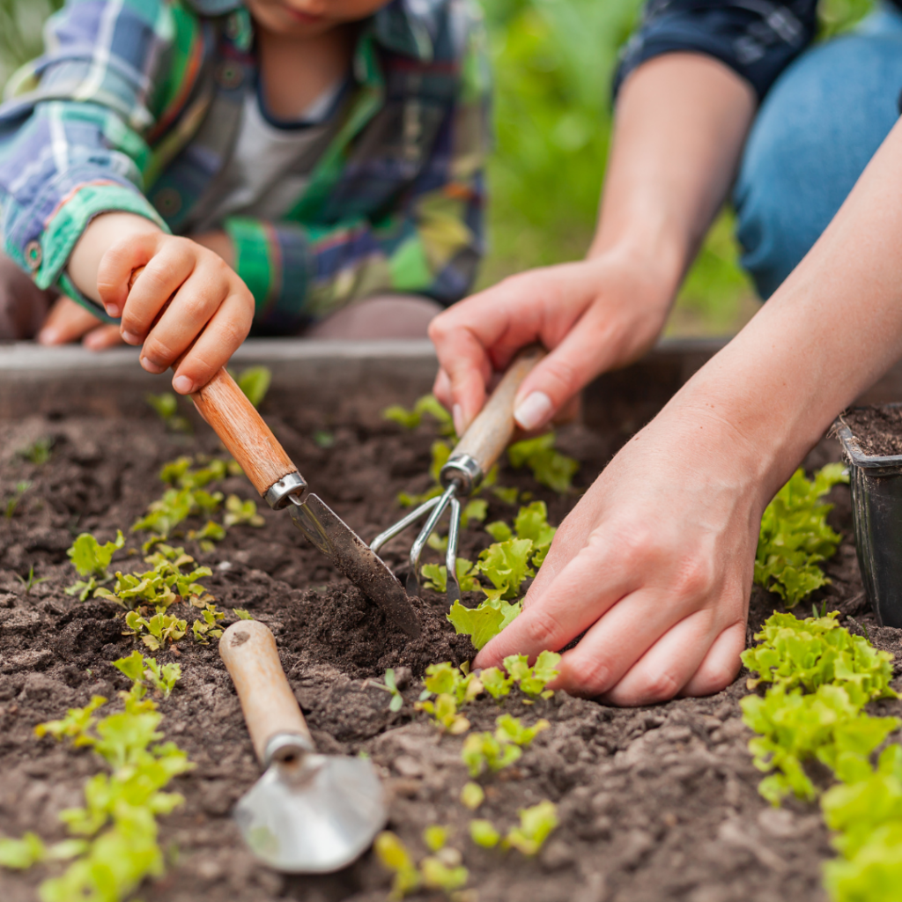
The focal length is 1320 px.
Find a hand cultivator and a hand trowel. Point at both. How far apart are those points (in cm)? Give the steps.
Hand cultivator: at (465, 474), depth: about 61.2 cm
Hand trowel: at (295, 776), depth: about 47.3 cm
Difference across the image: about 12.3 cm
Depth difference = 61.2 - 47.3 = 13.9 cm
Total distance = sqrt(difference across the image^2 + depth difference^2) = sqrt(12.3^2 + 13.9^2) = 18.6 cm
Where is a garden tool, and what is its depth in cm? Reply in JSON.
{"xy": [297, 494], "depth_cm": 55.0}
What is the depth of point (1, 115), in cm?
75.0
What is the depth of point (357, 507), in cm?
72.4
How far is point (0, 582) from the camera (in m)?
0.624
